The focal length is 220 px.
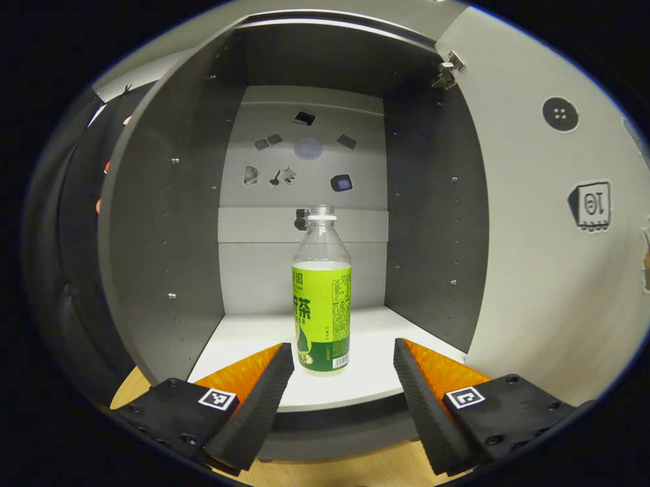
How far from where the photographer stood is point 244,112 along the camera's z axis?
0.391 m

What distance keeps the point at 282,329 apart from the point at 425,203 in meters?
0.345

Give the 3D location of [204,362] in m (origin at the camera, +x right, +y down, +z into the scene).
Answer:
(-0.163, 0.174, 0.210)

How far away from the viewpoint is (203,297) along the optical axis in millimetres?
292

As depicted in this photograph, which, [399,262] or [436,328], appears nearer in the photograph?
[436,328]

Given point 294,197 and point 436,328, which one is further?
point 294,197

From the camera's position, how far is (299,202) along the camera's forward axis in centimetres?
43.3

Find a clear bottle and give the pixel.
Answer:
(321,291)

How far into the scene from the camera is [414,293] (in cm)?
35.3

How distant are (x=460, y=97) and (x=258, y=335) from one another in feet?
1.707

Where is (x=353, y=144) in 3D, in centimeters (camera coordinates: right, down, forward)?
(6.2, -26.0, 44.8)

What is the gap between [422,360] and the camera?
9.9 centimetres

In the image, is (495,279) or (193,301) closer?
(495,279)

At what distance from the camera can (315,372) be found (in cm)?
21.5

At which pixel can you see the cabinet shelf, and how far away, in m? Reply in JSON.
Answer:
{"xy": [249, 345], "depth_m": 0.279}

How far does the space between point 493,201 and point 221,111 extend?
17.84 inches

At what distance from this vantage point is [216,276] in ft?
1.228

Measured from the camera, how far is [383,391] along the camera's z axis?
0.170 meters

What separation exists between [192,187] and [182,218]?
0.189 ft

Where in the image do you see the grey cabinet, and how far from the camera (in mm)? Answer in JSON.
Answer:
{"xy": [168, 223], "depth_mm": 193}
